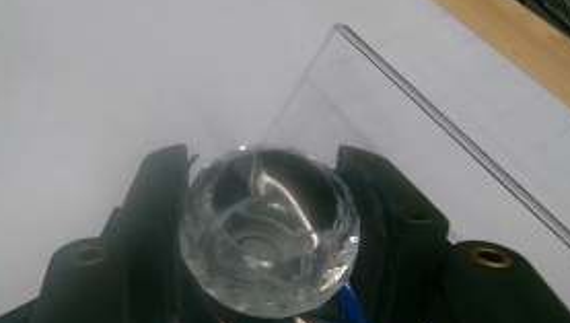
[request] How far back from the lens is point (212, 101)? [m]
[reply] Approximately 0.276 m.
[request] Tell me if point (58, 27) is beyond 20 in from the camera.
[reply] No.
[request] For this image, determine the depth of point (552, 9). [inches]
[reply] Approximately 65.7 in.
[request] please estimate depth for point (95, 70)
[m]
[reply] Approximately 0.272 m.
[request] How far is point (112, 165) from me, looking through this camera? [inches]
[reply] Approximately 9.4 in.
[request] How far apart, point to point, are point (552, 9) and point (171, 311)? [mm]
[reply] Approximately 1919 mm.
